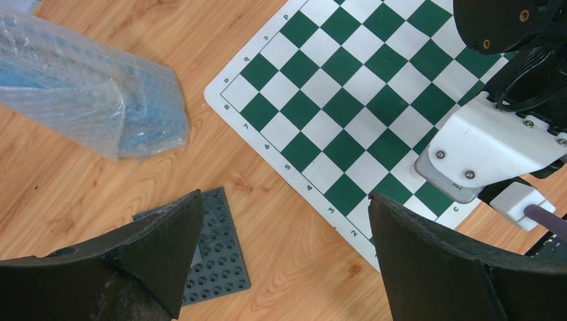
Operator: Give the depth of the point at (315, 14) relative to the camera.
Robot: Around 36.6cm.
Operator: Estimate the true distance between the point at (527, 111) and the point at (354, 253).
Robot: roughly 22.0cm
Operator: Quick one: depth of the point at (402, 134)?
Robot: About 33.9cm.
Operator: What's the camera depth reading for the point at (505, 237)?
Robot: It's 31.6cm away.
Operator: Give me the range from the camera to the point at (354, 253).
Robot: The depth is 33.8cm.
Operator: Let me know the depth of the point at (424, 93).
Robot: Approximately 33.8cm.
